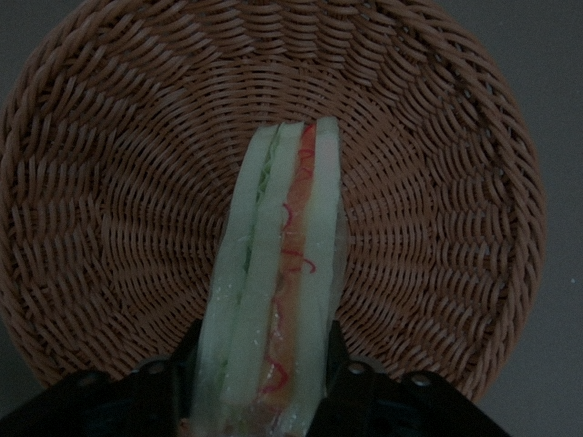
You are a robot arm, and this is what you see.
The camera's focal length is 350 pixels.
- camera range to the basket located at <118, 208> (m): 0.223
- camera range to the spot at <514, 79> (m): 0.218
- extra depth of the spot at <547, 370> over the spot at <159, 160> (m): 0.034
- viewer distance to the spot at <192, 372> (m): 0.133
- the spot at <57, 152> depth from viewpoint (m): 0.196
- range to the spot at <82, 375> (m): 0.109
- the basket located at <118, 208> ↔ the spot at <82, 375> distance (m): 0.135
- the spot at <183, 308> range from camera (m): 0.234
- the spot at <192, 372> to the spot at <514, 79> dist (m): 0.243
